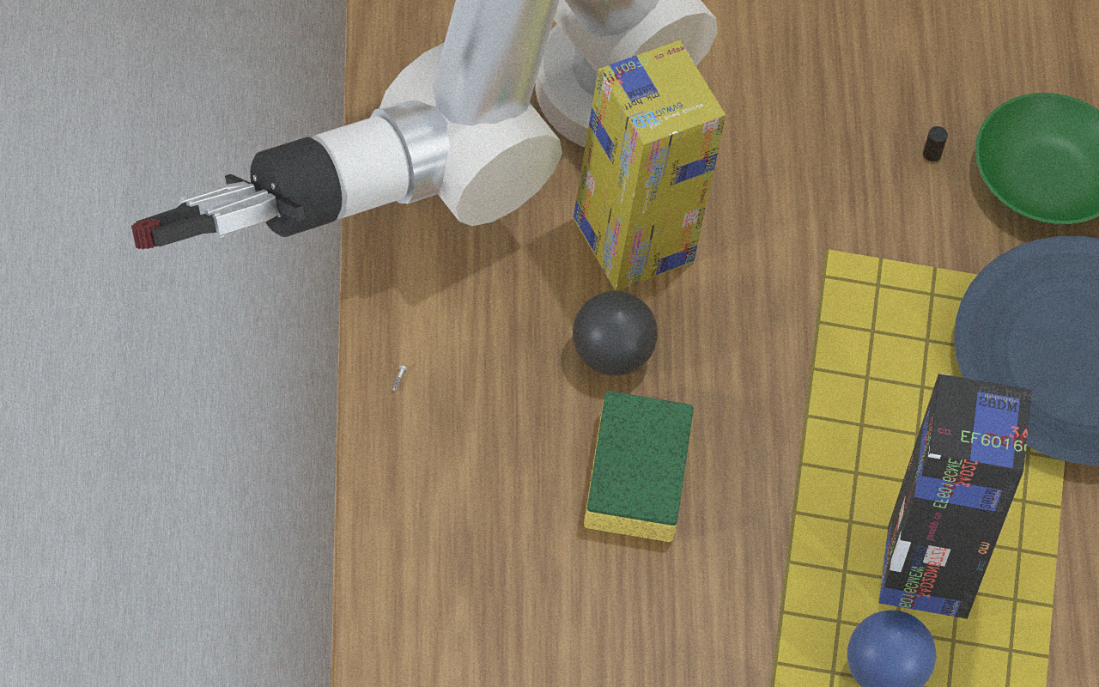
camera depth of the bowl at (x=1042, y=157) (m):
3.26
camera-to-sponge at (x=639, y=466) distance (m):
3.04
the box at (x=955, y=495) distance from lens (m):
2.88
